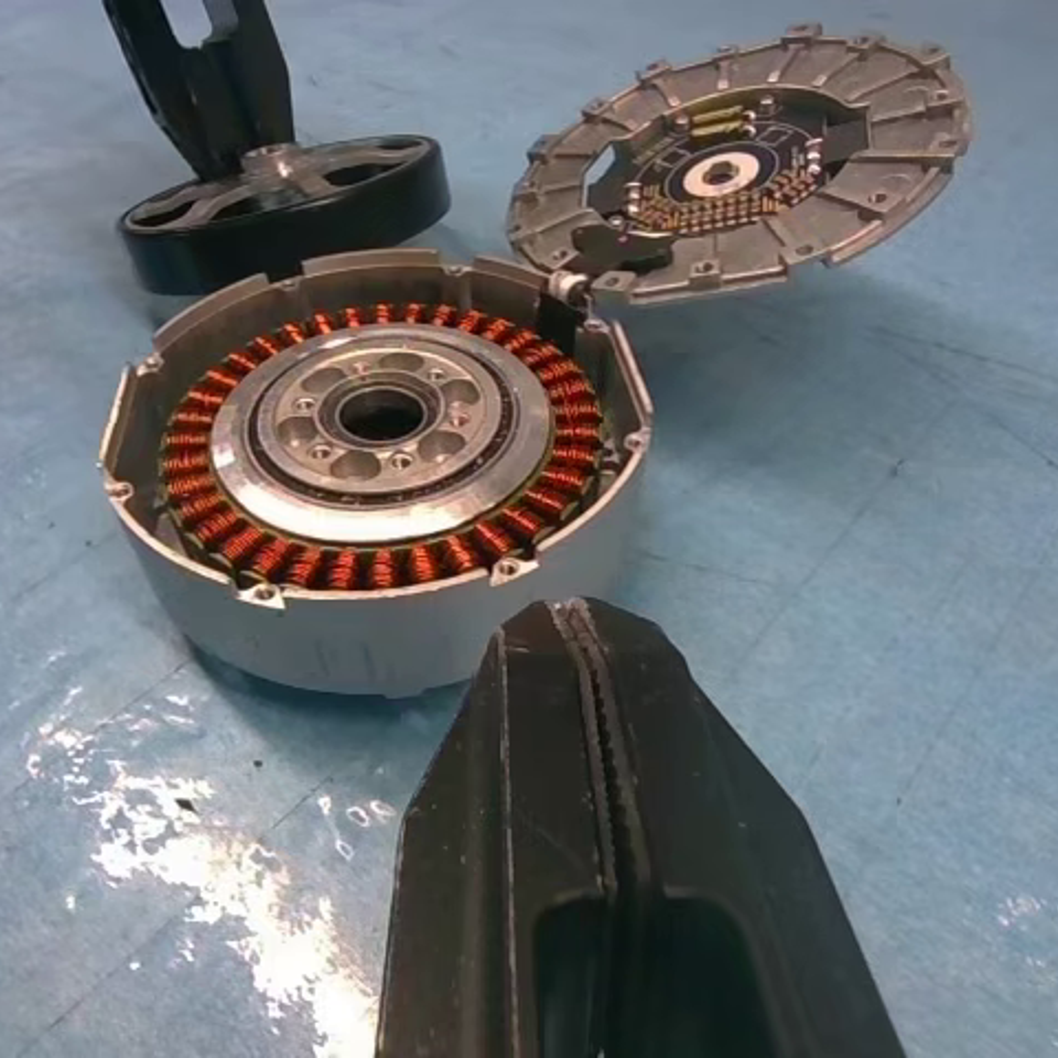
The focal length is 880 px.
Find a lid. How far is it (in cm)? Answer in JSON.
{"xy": [741, 166], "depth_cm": 19.0}
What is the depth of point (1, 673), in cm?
15.8
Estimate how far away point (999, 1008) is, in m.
0.116
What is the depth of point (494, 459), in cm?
15.0
